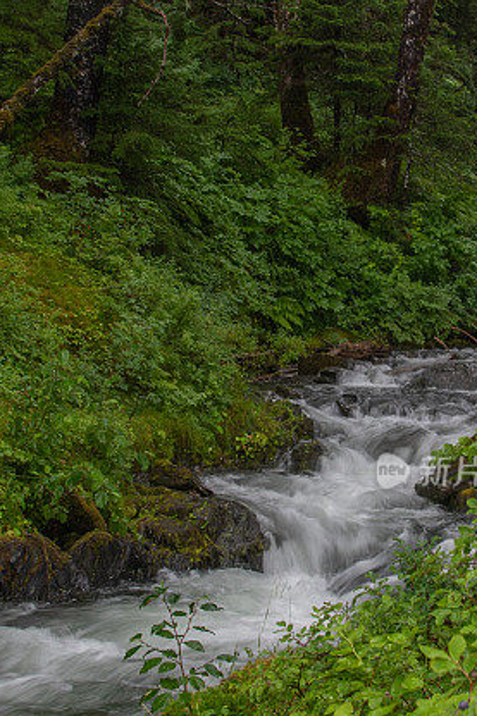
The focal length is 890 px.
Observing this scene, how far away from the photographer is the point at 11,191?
10839mm

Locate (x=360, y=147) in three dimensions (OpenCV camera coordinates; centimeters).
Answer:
(238, -410, 1840)

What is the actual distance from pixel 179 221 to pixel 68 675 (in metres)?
8.84

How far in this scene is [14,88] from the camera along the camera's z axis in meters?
13.2

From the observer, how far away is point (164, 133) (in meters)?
13.1

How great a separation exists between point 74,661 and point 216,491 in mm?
3329

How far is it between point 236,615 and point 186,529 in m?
1.14

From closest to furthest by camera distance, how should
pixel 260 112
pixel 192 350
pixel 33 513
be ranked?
pixel 33 513, pixel 192 350, pixel 260 112

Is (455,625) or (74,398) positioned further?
(74,398)

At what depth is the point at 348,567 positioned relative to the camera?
28.1ft

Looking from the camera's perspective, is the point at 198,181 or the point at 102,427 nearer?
the point at 102,427

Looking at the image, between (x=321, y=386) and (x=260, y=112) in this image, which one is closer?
(x=321, y=386)

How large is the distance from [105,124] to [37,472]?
6.72 m

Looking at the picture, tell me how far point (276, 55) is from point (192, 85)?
10.1ft

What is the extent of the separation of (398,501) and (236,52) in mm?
12938

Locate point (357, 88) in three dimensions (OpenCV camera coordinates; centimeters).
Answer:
(224, -507, 1794)

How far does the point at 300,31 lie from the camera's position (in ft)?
58.5

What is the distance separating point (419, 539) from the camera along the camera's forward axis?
28.3 feet

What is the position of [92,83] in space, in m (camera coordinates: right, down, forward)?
(-1.96, -3.60, 12.27)

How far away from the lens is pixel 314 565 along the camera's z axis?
28.0ft

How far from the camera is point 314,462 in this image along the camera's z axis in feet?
34.4

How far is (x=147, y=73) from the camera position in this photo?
499 inches

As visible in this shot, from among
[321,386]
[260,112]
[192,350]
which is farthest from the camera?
[260,112]
